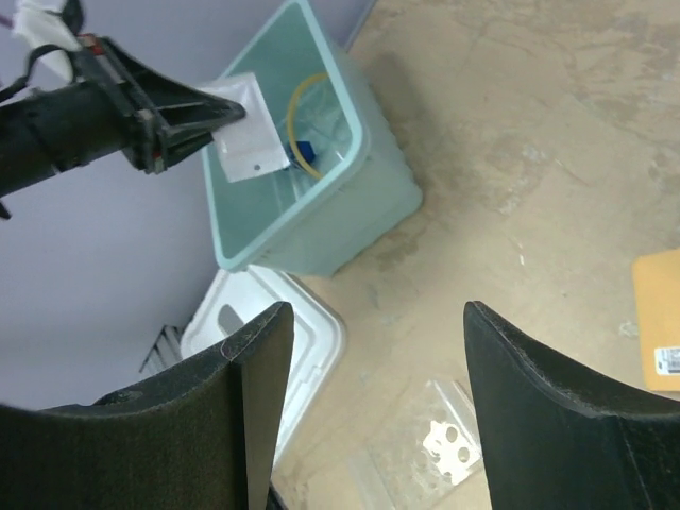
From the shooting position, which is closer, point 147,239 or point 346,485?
point 346,485

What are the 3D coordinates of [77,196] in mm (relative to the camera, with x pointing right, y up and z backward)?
(-349, 78, -647)

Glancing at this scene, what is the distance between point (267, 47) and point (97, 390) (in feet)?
2.01

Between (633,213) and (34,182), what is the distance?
0.47 metres

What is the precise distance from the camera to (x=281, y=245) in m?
0.48

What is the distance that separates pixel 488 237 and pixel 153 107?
1.045ft

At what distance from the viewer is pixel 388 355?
49.4 centimetres

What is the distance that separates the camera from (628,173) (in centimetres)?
37.6

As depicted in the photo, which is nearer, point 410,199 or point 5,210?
point 5,210

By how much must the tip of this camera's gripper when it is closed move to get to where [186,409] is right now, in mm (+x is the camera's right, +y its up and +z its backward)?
(-35, -5, 78)

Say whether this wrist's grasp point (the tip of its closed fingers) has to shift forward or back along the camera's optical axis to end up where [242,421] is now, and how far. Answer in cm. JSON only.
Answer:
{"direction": "back", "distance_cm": 5.2}

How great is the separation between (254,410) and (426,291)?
394 millimetres

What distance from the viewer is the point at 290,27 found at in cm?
57.3

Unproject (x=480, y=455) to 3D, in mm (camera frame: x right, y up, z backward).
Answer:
(125, -178, -394)

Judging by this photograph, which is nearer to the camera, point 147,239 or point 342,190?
point 342,190

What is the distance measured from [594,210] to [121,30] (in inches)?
23.03

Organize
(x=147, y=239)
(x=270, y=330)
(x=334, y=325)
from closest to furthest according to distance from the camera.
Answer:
(x=270, y=330)
(x=334, y=325)
(x=147, y=239)

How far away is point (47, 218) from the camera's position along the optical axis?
640 millimetres

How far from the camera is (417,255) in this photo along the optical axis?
0.51 m

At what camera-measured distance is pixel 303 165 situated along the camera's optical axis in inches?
24.63

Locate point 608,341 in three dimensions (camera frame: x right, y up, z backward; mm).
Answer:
(216, -70, -351)

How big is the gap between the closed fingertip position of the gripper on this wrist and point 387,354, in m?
0.36

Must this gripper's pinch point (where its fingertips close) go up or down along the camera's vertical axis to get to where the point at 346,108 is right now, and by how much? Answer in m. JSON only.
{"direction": "up", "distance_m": 0.151}

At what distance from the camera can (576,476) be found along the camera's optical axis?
0.06 meters

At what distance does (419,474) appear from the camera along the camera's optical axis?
0.43m

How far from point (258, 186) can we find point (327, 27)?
0.31 meters

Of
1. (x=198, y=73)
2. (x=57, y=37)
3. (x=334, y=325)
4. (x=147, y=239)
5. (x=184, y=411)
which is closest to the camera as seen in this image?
(x=184, y=411)
